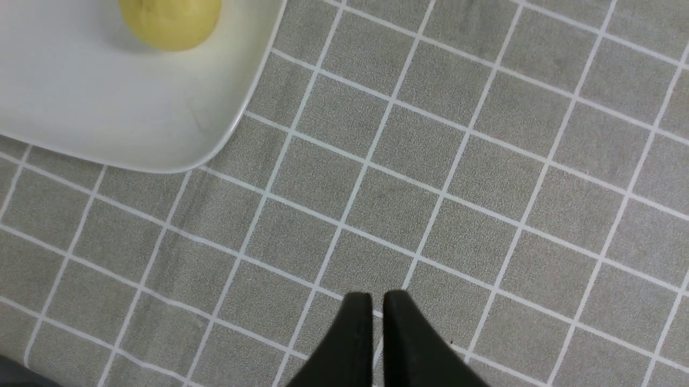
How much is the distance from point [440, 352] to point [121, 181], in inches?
10.5 in
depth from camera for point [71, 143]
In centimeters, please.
28.7 cm
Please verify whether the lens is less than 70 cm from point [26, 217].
Yes
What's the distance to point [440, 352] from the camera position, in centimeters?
8.6 cm
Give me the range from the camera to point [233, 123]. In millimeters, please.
273 mm
